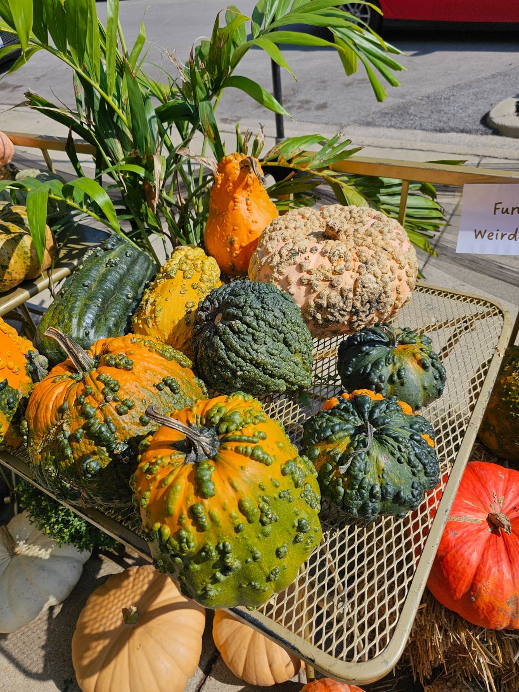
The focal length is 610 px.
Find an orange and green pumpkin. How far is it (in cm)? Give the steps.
Location: (226, 502)
Opposite edges: (197, 403), (259, 604)
Apparent size = √((259 - 197)² + (604 - 403)²) = 210 px
Actual size ≈ 22.8 cm
Depth = focal length · actual size / apparent size = 610 · 22.8 / 210 = 66.2 cm
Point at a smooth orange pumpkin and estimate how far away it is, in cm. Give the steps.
Location: (237, 213)
Opposite edges: (230, 274), (244, 155)
Apparent size = √((244 - 230)² + (274 - 155)²) = 120 px
Actual size ≈ 20.8 cm
Depth = focal length · actual size / apparent size = 610 · 20.8 / 120 = 105.7 cm
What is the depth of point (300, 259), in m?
0.938
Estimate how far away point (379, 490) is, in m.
0.735
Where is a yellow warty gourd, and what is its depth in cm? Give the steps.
Location: (177, 297)
Opposite edges: (156, 337), (200, 248)
Apparent size = √((200 - 156)² + (337 - 248)²) = 99 px
Actual size ≈ 15.7 cm
Depth = focal length · actual size / apparent size = 610 · 15.7 / 99 = 96.7 cm
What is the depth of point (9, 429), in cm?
85.9
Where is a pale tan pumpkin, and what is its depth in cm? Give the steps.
Location: (338, 265)
Opposite edges: (255, 250), (414, 282)
Apparent size = √((414 - 255)² + (282 - 250)²) = 162 px
Actual size ≈ 24.9 cm
Depth = focal length · actual size / apparent size = 610 · 24.9 / 162 = 93.8 cm
